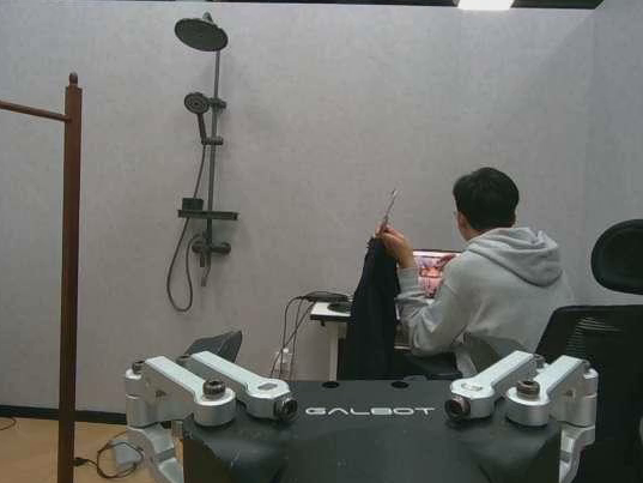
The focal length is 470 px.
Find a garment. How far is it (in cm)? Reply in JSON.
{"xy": [375, 307], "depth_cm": 137.1}
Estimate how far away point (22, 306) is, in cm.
248.1
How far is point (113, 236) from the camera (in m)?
2.441
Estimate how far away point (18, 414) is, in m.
2.489
